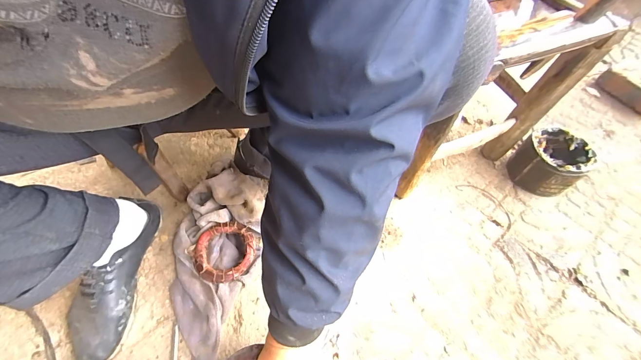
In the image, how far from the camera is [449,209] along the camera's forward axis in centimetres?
59.5

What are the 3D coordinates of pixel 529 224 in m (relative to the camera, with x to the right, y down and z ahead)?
(0.423, 0.089, 0.571)

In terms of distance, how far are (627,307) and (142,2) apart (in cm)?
77.4

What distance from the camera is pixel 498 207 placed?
0.596 m

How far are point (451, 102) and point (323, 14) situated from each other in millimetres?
170

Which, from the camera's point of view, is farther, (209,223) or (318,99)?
(209,223)

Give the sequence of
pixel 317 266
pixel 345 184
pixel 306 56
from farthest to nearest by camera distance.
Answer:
pixel 317 266
pixel 345 184
pixel 306 56

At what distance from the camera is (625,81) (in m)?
0.799

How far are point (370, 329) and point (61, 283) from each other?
1.458 ft

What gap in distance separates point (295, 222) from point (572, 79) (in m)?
0.558

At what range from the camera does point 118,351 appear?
0.442 metres

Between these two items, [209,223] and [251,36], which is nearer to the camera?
[251,36]

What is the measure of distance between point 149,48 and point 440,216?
22.32 inches

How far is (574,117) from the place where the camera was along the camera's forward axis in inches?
30.01

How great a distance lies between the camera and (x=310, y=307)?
0.861ft

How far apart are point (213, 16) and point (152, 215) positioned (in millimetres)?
468

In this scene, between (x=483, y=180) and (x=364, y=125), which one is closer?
(x=364, y=125)

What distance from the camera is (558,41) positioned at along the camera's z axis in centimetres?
37.7

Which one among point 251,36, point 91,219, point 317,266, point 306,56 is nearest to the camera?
point 251,36

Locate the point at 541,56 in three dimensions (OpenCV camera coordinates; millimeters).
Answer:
(300, -168, 382)

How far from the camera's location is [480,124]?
2.410 ft

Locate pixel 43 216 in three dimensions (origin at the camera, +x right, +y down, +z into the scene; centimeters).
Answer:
(-34.8, 4.6, 35.5)

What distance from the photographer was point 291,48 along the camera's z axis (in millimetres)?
175
